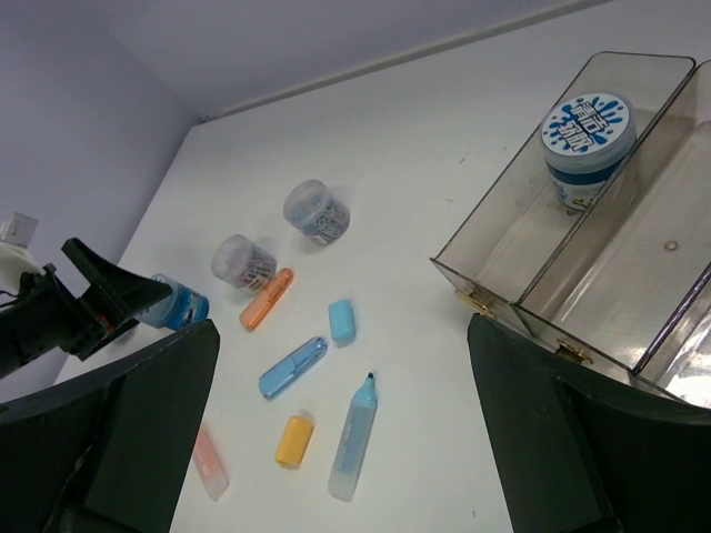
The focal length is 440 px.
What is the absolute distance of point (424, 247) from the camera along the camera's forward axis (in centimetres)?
43.7

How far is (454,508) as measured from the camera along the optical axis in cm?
31.1

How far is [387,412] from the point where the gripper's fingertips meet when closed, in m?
0.250

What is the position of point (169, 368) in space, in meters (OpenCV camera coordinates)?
(-0.048, 0.025, 0.111)

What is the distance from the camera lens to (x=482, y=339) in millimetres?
133

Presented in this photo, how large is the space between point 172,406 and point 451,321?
0.300m

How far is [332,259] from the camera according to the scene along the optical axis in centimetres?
50.1

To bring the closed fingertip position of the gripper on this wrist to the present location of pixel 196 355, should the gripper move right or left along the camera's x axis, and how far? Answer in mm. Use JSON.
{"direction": "left", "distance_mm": 42}

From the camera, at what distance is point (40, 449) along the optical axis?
0.218ft

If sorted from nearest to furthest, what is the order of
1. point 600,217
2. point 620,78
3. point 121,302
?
point 600,217, point 620,78, point 121,302

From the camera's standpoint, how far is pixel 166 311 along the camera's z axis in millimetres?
536

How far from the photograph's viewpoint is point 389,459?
354 mm

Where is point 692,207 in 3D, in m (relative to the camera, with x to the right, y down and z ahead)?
(0.247, -0.046, 0.319)

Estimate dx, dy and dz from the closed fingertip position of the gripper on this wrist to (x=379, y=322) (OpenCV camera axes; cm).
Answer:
(2.6, 3.2, 27.5)

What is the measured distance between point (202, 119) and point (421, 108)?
0.606 m

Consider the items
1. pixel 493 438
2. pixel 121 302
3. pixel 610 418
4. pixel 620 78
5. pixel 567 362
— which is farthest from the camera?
pixel 121 302

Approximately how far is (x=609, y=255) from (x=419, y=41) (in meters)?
0.447

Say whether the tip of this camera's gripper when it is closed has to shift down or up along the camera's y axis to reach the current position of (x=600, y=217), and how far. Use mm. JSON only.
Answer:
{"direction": "up", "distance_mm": 57}

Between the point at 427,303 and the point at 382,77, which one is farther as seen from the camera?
the point at 382,77

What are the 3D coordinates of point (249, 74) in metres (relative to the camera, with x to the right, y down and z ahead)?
(-0.199, -0.358, 0.801)

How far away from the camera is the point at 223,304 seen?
57.0cm

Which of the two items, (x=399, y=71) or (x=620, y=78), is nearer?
(x=620, y=78)

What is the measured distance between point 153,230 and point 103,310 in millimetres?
366

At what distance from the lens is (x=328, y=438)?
394 mm

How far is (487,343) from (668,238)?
0.272 meters

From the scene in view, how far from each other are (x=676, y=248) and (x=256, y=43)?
2.238ft

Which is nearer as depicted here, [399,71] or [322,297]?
[322,297]
